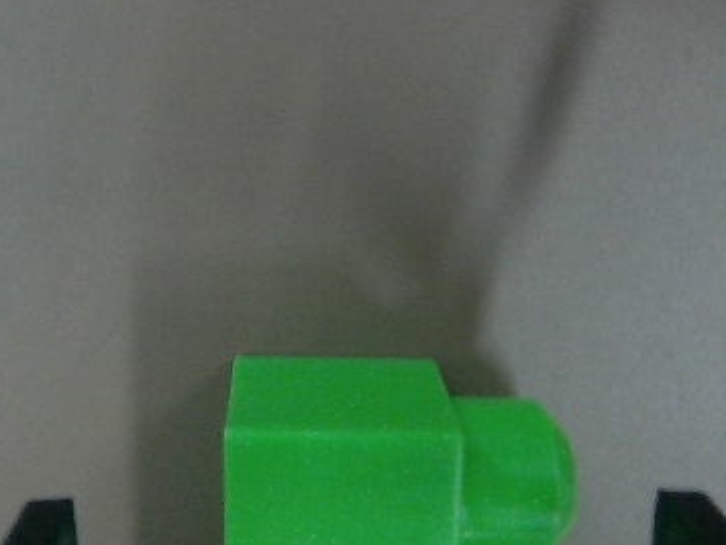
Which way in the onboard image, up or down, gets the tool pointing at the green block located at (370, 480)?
Up from the camera's view.
